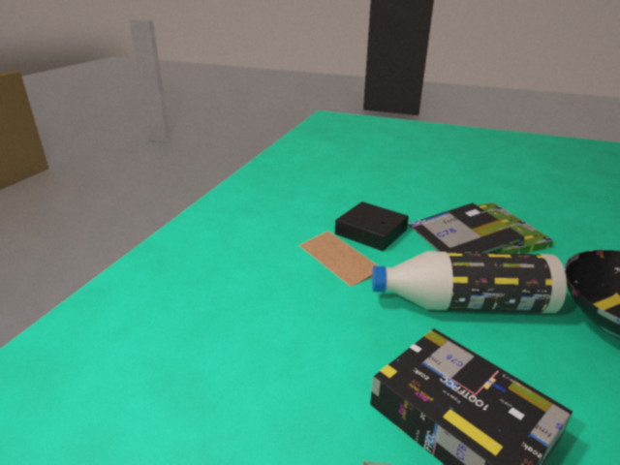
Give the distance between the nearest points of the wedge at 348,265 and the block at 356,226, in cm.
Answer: 1
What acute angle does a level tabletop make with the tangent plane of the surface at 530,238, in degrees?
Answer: 0
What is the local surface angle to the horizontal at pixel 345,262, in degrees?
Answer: 9
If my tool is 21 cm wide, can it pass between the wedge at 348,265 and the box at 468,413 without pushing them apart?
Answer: no
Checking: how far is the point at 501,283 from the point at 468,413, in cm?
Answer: 17
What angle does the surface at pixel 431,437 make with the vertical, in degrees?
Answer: 0
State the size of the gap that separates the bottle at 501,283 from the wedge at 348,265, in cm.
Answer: 3
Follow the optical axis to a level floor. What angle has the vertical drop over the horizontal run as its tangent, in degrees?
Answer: 30
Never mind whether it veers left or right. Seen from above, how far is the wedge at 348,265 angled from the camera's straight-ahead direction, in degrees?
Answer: 35
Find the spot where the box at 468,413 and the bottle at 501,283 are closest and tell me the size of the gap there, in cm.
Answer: 5
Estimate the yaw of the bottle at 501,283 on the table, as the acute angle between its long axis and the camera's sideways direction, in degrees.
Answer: 2
